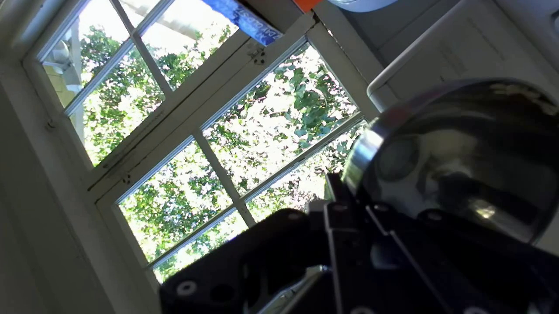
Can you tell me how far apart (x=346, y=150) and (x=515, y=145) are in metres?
0.60

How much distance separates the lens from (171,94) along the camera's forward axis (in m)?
0.93

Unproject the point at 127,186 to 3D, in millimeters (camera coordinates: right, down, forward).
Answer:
(-502, 90, 1039)

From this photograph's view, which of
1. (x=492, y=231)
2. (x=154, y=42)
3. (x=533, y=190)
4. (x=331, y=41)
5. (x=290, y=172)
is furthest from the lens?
(x=154, y=42)

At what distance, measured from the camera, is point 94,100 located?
110.8cm

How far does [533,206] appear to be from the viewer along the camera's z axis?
165 millimetres

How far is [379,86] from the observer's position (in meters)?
0.43

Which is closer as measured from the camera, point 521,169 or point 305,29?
point 521,169

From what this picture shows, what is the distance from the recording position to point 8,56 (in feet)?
3.99

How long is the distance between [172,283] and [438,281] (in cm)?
6.8

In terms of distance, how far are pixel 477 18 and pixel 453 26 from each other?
24 millimetres

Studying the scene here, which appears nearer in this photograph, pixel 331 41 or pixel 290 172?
pixel 331 41

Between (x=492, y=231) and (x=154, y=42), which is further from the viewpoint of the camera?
(x=154, y=42)

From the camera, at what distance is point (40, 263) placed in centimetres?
111.0

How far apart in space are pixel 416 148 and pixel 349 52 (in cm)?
55.6

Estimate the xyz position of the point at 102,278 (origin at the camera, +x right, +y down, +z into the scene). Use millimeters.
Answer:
(-558, 375, 999)

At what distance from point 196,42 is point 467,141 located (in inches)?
34.55

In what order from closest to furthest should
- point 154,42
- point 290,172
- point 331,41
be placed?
point 331,41 → point 290,172 → point 154,42

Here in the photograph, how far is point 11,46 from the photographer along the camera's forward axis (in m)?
1.20

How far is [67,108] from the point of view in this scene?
114.9cm

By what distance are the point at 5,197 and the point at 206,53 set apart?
0.95 m

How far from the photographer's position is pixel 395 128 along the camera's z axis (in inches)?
5.54

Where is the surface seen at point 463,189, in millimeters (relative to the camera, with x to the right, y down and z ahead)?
(101, 18, 178)
